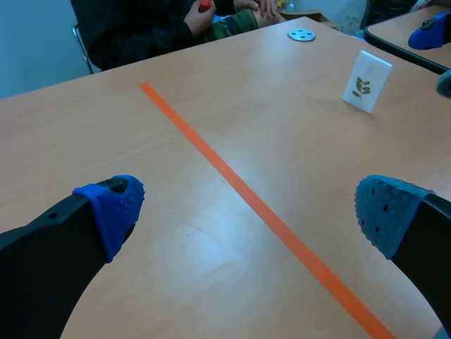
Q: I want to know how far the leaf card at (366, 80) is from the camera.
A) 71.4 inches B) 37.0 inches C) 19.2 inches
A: C) 19.2 inches
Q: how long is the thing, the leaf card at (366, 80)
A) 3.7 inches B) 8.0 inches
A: A) 3.7 inches
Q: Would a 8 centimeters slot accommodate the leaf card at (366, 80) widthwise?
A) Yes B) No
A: A) Yes
